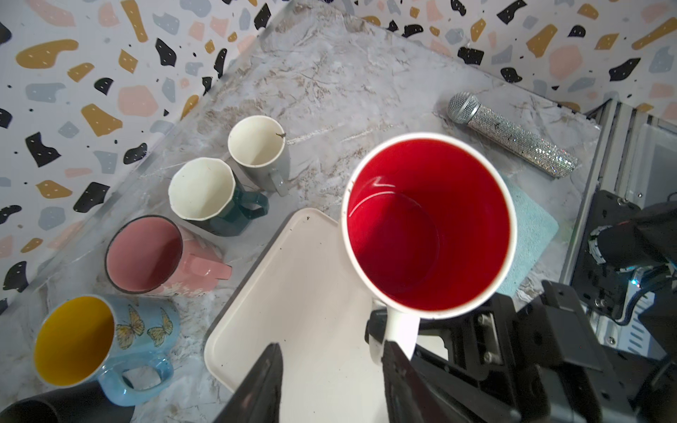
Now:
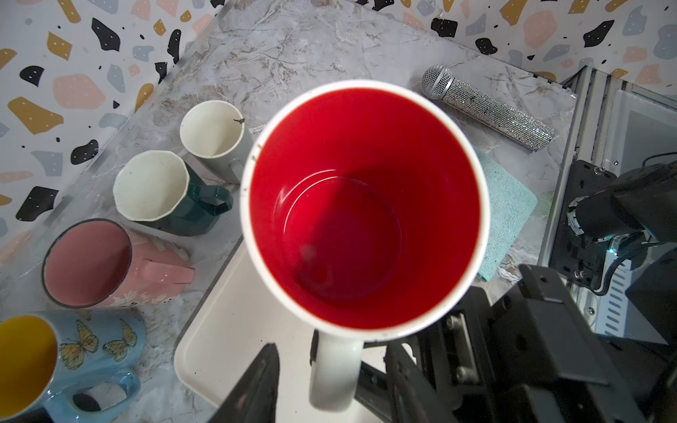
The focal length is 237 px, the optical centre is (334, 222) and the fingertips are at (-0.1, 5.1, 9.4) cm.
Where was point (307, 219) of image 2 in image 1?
[362, 225]
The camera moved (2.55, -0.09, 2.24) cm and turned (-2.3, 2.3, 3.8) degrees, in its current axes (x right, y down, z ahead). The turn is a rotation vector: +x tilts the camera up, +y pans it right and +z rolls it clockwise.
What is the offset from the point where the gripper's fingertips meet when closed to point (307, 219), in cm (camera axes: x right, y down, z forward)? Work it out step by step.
Match in image 1: (362, 225)
Lens distortion: small
Corrected for the turn = (362, 225) rotated by (2.3, -2.3, -3.8) degrees = (352, 214)
Disparity in x = 352 - 307 = 45 px
Pixels from centre = 352 - 334 = 18 px
Depth = (focal length × move right - pixels from centre × move ahead) / disparity = (237 × 2.55 - 18 × 2.24) / 45 = (604.35 - 40.32) / 45 = 564.03 / 45 = 12.5 cm
Right of the camera = (x - centre x) × depth / focal length = (307 - 334) × 12.5 / 237 = -1.4 cm
Down from the camera = (y - centre y) × depth / focal length = (219 - 222) × 12.5 / 237 = -0.2 cm
Offset = (right, down, depth) - fingertips = (-1.4, -0.2, 12.5) - (-0.1, 5.1, 9.4) = (-1.3, -5.3, 3.1) cm
Between the fingers? no
